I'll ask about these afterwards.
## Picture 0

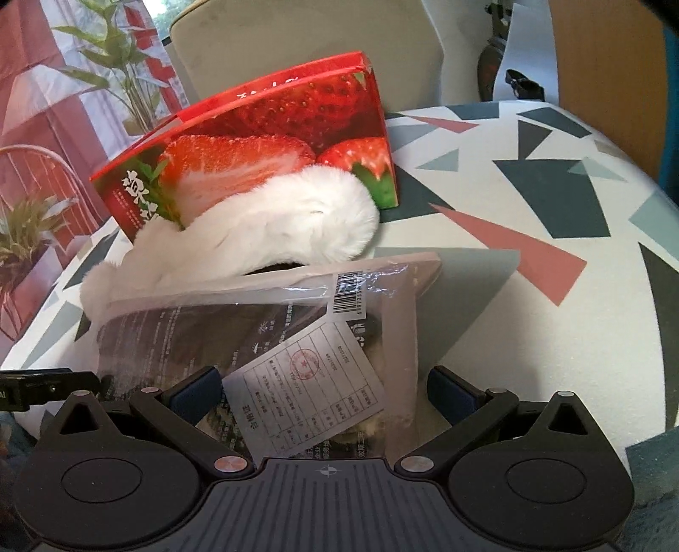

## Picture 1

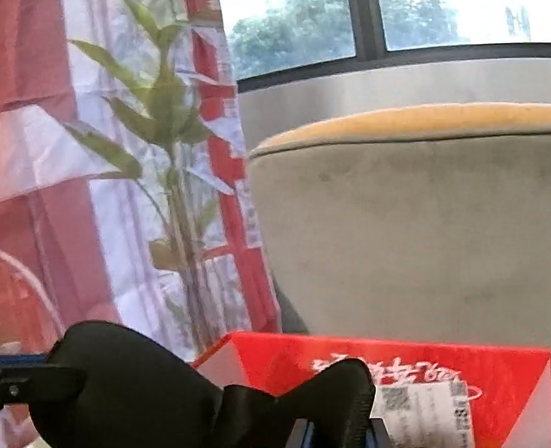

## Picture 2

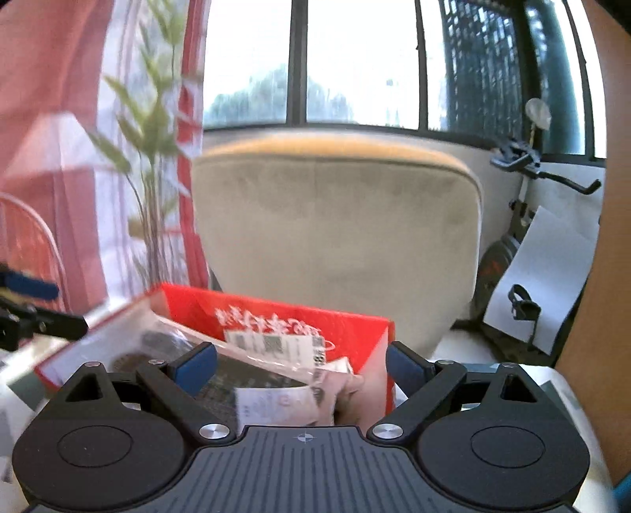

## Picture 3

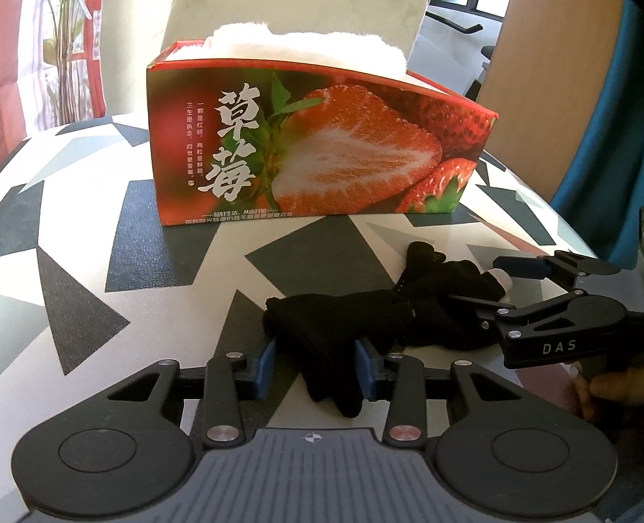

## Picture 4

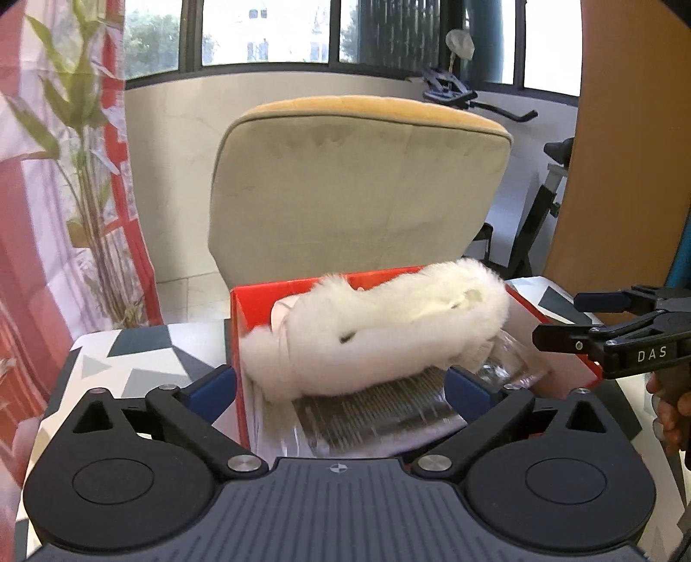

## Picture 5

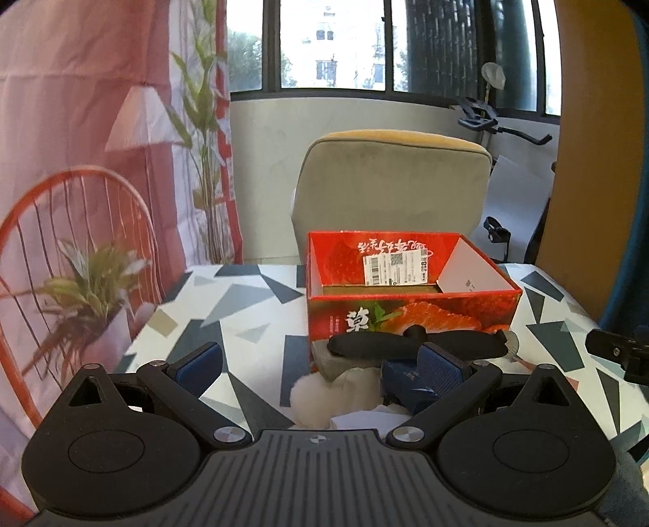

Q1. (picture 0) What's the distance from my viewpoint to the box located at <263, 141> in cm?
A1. around 22.9 cm

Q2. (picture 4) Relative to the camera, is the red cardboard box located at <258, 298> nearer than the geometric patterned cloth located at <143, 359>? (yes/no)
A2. yes

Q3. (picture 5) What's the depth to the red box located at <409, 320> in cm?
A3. around 37.3 cm

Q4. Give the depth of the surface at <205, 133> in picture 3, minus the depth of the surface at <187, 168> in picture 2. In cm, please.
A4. -59.9 cm

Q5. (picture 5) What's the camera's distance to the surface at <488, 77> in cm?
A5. around 144.8 cm

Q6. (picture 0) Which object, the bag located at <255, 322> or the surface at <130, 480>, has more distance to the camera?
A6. the bag located at <255, 322>

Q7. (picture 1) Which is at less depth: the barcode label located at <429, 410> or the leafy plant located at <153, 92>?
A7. the barcode label

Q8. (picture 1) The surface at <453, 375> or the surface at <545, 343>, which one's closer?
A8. the surface at <453, 375>

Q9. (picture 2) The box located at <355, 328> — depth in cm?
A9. around 31.6 cm

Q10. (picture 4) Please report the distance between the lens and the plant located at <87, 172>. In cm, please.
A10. around 42.5 cm

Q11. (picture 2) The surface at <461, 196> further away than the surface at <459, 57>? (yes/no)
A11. no

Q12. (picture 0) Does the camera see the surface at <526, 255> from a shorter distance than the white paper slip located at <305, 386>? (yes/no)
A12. no

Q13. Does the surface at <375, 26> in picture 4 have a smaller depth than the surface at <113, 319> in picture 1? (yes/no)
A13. no

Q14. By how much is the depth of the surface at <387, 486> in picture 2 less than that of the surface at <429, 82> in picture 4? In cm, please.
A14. 113.5 cm

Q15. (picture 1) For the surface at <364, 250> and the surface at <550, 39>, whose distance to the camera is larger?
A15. the surface at <550, 39>

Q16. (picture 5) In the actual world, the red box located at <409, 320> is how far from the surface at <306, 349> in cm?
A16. around 17.1 cm

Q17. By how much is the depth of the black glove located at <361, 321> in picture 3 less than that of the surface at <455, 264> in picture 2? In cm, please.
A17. 20.9 cm

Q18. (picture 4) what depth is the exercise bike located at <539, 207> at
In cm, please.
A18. around 94.6 cm

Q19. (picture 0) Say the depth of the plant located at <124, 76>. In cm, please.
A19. around 55.8 cm

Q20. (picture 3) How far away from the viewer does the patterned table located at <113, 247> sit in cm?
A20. around 19.6 cm

